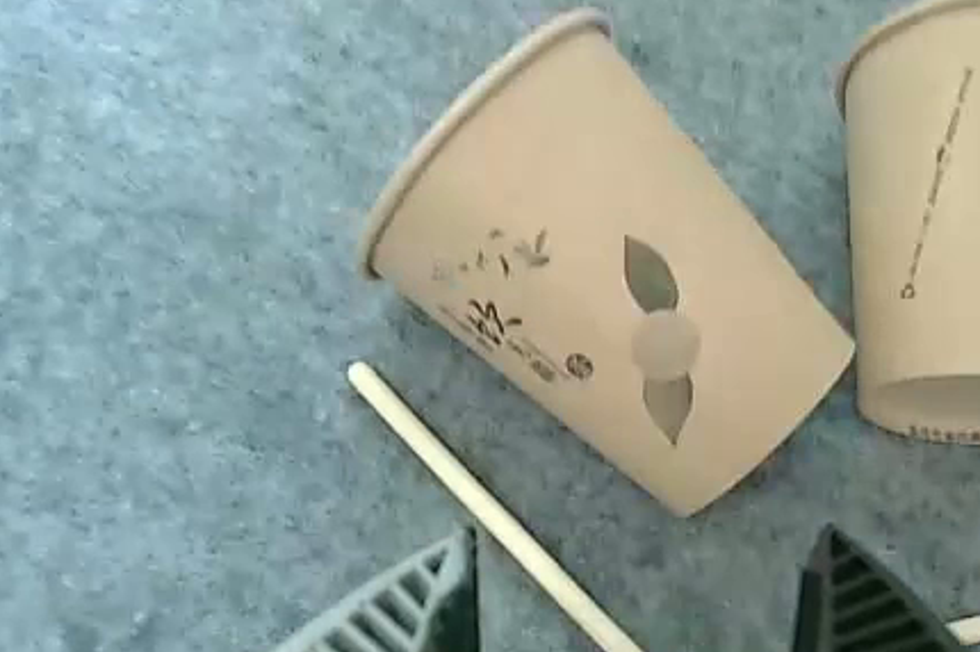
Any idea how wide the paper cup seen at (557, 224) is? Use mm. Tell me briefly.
I'd estimate 55 millimeters.
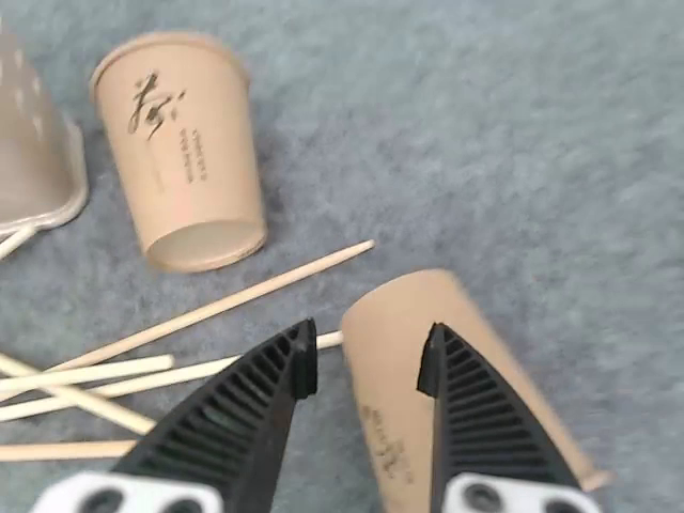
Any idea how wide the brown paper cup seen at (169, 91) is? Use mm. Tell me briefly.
I'd estimate 58 millimeters.
